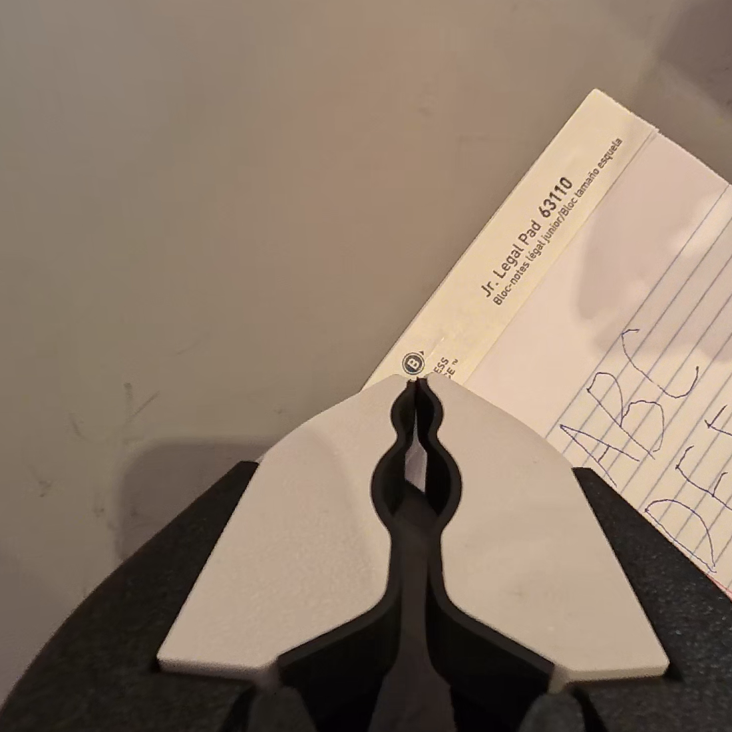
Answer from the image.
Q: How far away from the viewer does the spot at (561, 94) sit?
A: The spot at (561, 94) sits about 16.6 cm away.
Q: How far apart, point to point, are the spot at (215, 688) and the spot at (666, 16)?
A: 21.4 cm
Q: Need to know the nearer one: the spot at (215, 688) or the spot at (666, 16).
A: Pretty sure it's the spot at (215, 688).
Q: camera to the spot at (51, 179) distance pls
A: I'd say 16.9 cm.
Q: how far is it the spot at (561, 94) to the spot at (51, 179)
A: roughly 15.2 cm
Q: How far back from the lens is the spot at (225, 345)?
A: Around 15.7 cm.
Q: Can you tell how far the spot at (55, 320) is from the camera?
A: Close to 16.1 cm.
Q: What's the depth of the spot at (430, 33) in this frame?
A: 17.3 cm.
